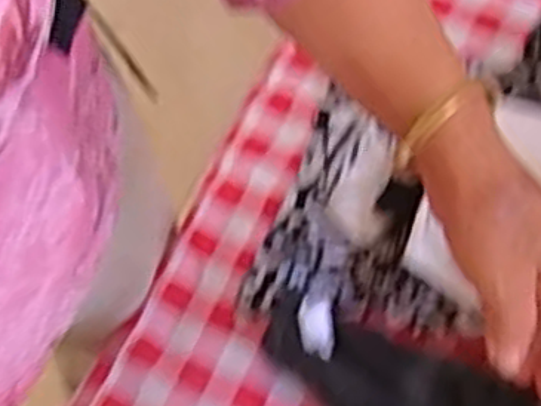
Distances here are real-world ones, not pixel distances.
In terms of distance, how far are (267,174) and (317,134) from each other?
5.7 centimetres

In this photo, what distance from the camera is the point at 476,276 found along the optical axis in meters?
0.382

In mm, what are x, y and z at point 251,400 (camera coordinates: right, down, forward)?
(-13, 147, 664)

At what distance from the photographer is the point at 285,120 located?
0.806 metres

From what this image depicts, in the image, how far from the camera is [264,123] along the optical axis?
811 mm

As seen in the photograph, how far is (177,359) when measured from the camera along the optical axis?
2.296ft

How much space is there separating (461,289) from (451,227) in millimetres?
274

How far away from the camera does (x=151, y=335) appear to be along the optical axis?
28.35 inches

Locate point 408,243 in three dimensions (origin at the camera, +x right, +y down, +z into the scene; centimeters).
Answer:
(10.3, 3.0, 65.6)

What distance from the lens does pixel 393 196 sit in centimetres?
68.9

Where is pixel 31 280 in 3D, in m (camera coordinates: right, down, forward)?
(-0.114, 0.039, 0.460)

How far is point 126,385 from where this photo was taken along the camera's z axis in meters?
0.697

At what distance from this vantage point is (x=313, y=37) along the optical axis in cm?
40.0

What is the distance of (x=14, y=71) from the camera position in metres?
0.307
